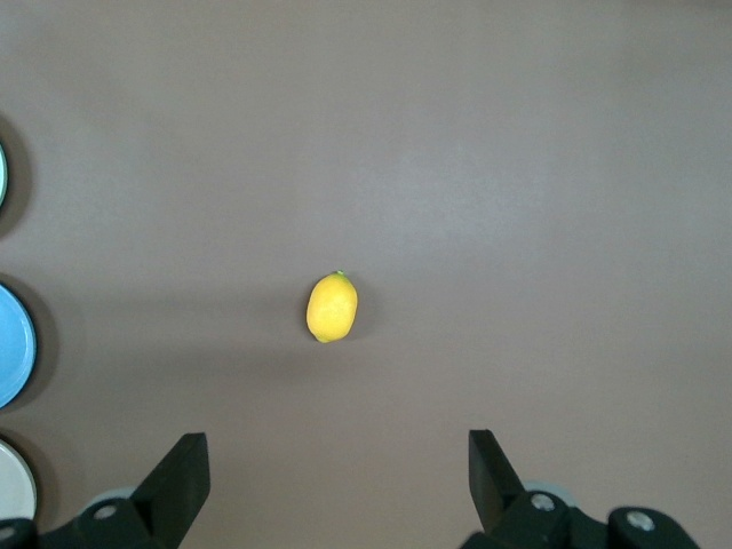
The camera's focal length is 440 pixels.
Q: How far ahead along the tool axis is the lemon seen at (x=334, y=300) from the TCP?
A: 37.2 centimetres
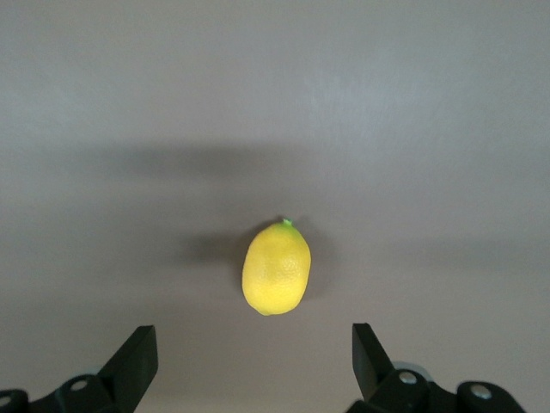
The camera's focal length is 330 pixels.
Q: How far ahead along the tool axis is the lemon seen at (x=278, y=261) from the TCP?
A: 11.5 centimetres
